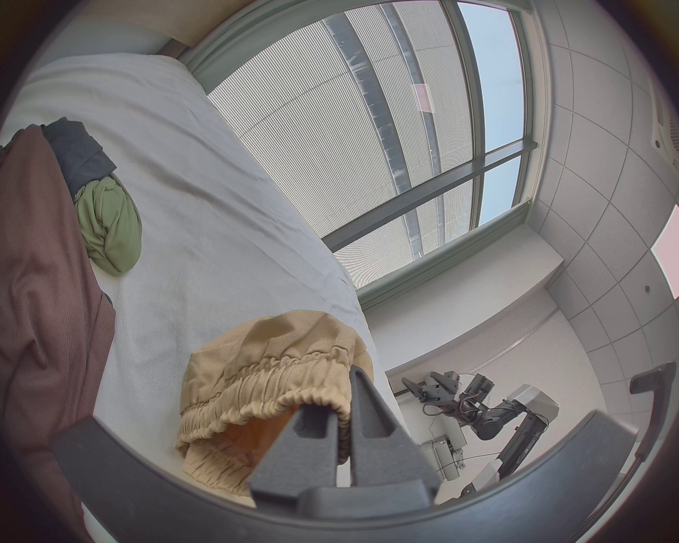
In this image, the depth of the surface at <375, 131> is roughly 104 cm.
In camera coordinates, the surface at <422, 312> has a depth of 202 cm.
Looking through the camera, the surface at <226, 117> is about 72 cm away.
In this photo, of the surface at <312, 208> and the surface at <226, 253>, the more distant one is the surface at <312, 208>.
The 3D distance between the surface at <273, 160> and the surface at <375, 131> comes to 69 cm.
